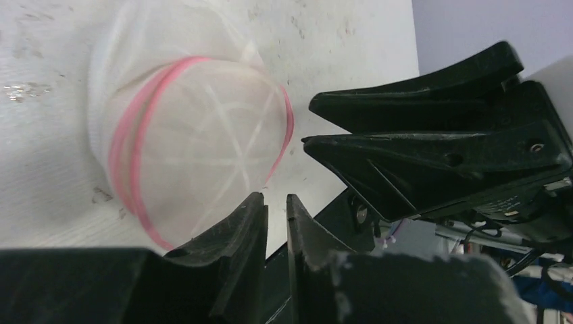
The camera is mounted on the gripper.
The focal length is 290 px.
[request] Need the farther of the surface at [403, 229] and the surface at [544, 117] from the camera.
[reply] surface at [403, 229]
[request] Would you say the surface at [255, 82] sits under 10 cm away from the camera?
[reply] No.
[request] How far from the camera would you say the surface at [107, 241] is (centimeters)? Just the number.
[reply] 21.5
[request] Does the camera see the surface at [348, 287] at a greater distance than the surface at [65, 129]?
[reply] No.
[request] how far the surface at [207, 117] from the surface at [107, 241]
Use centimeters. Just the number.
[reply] 11.8
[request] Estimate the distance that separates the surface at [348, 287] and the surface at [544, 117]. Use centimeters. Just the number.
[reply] 17.8
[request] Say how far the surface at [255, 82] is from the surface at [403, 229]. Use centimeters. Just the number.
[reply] 50.1
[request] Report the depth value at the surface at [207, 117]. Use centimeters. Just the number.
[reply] 20.7
